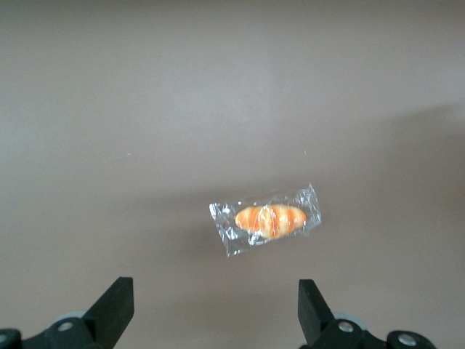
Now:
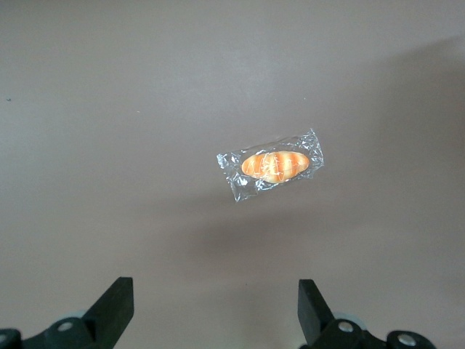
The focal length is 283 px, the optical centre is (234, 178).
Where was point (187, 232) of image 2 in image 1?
[172, 285]
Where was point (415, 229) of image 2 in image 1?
[411, 292]
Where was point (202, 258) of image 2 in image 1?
[186, 314]
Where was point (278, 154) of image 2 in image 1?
[275, 209]
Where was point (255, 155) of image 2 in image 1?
[250, 208]
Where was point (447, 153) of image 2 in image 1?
[445, 216]
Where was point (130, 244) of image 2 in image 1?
hidden
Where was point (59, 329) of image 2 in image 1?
on the gripper
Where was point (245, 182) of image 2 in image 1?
[238, 235]
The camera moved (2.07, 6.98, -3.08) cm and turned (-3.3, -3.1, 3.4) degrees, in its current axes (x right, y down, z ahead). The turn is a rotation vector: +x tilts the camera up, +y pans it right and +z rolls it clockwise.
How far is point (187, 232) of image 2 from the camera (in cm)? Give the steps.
Same point in image 1: (172, 285)
Lens distortion: small
Corrected for the turn = (172, 285) rotated by (3.3, 3.1, -3.4) degrees = (195, 269)
Shift in y = 269 - 232 = 37 px
Pixels from centre = 269 - 178 = 91 px
Depth = (focal length × move down - pixels from centre × move ahead) / shift = (283 × 6.98 - 91 × (-3.08)) / 37 = (1975.34 - (-280.28)) / 37 = 2255.62 / 37 = 61.0 cm
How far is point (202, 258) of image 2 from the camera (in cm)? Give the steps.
Same point in image 1: (186, 314)
Lens distortion: small
Corrected for the turn = (186, 314) rotated by (3.3, 3.1, -3.4) degrees = (210, 296)
Shift in y = 296 - 258 = 38 px
Pixels from centre = 296 - 178 = 118 px
Depth = (focal length × move down - pixels from centre × move ahead) / shift = (283 × 6.98 - 118 × (-3.08)) / 38 = (1975.34 - (-363.44)) / 38 = 2338.78 / 38 = 61.5 cm
